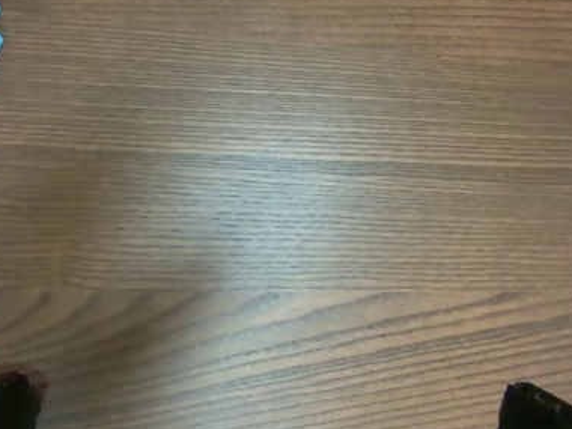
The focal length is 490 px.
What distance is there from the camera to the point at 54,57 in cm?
30.3

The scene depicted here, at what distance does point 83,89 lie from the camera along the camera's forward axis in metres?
0.307

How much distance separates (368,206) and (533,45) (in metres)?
0.184

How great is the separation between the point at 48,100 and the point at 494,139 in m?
0.313

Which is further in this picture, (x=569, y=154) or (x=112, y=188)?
(x=569, y=154)

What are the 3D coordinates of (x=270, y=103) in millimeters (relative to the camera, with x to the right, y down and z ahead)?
(-11, -75, 334)

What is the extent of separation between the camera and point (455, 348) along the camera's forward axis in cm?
36.1

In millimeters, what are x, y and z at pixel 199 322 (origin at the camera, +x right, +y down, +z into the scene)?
(-57, 72, 320)

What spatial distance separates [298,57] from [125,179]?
0.470 ft

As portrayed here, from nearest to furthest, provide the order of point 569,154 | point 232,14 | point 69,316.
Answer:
point 69,316, point 232,14, point 569,154

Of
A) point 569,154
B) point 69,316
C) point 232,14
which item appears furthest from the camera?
point 569,154

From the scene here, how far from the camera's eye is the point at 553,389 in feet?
1.246

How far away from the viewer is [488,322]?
1.207 feet

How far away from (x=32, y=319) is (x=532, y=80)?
0.394 metres

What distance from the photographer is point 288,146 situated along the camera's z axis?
33.6 centimetres

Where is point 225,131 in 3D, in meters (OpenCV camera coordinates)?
(-0.041, -0.055, 0.327)

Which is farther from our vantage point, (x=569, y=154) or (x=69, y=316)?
(x=569, y=154)

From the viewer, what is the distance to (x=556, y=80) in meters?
0.386

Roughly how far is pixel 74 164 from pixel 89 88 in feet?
0.163

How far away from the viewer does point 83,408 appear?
0.989 feet

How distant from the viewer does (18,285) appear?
0.295 metres

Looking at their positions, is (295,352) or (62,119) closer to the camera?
(62,119)

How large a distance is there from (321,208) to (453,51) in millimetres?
154
